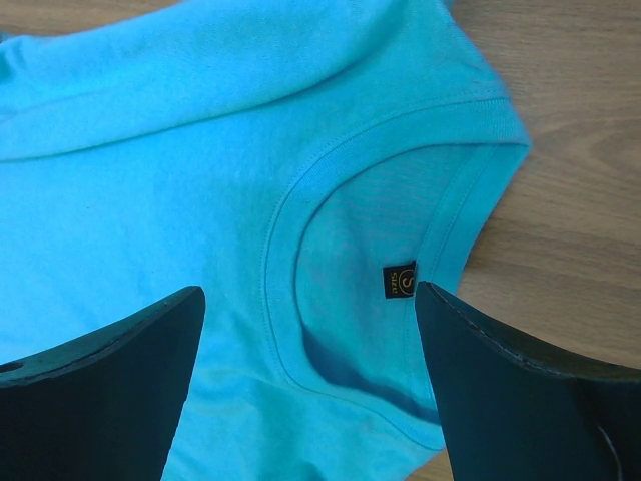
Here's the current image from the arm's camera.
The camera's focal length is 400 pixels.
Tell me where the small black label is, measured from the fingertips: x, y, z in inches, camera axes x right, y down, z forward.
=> (1.7, -0.1, 2.0)
